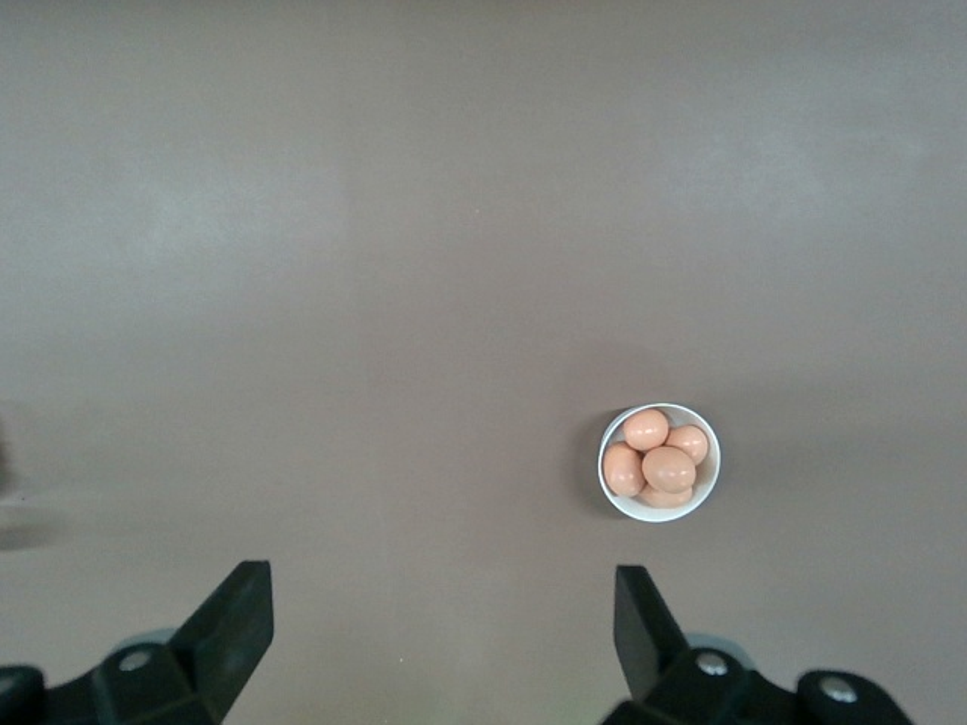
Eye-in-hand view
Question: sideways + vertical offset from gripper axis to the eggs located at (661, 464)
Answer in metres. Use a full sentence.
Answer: The sideways and vertical offset from the gripper's axis to the eggs located at (661, 464) is 0.177 metres right and 0.078 metres down.

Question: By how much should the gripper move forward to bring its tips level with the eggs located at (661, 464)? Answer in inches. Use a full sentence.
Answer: To be level with the eggs located at (661, 464), the gripper must still advance 14.8 inches.

